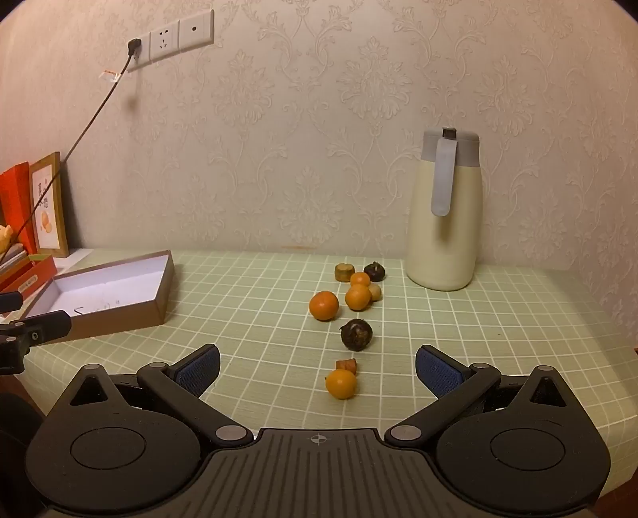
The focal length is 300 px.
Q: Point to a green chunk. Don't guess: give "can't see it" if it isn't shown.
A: can't see it
Q: Find a small round orange fruit. Give the pixel, then the depth in mm. Don't guess: give "can't see it" if it isn't shown.
A: (340, 383), 294 millimetres
Q: What distance separates the green checked cloth at pixel (247, 303) from the camera? A rough figure will do. Don't guess: give "can't see it" if it isn't shown.
A: approx. 476 millimetres
Q: Range to the little brown-orange chunk at pixel (346, 365)? A rough figure will do. Don't guess: give "can't see it" if it isn't shown.
A: approx. 326 millimetres
